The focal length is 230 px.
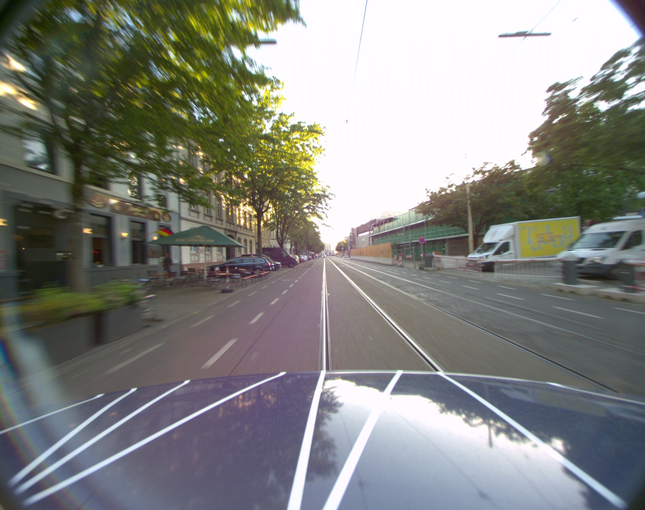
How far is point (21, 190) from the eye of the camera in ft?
26.3

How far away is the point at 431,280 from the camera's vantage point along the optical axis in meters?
13.1

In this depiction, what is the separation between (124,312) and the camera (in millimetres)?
4646

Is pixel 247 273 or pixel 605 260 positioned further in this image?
pixel 247 273

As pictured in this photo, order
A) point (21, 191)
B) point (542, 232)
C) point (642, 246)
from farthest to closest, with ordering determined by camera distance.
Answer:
point (542, 232) → point (642, 246) → point (21, 191)

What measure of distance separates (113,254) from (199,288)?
4477mm

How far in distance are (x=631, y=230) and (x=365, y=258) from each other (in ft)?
127

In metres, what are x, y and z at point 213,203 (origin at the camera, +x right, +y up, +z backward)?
(-10.59, 5.15, -21.71)

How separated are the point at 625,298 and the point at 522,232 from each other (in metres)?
10.2

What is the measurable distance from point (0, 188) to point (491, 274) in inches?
923

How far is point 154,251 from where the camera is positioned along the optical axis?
1384cm

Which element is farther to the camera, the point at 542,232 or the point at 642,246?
the point at 542,232

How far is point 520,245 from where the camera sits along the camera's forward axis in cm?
1519

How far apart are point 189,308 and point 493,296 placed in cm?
1067

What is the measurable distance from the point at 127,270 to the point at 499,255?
2247 centimetres

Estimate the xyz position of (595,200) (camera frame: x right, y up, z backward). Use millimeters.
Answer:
(22999, 4842, -19159)

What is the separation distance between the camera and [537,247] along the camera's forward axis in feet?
50.0

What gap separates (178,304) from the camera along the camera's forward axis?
8262 millimetres

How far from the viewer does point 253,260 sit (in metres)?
16.8

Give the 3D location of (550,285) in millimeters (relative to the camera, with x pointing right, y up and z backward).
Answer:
(10270, -1249, -10278)

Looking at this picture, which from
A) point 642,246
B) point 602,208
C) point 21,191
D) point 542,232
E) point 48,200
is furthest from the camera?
point 602,208

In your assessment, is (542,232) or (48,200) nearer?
(48,200)

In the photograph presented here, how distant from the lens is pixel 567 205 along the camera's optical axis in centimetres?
2046
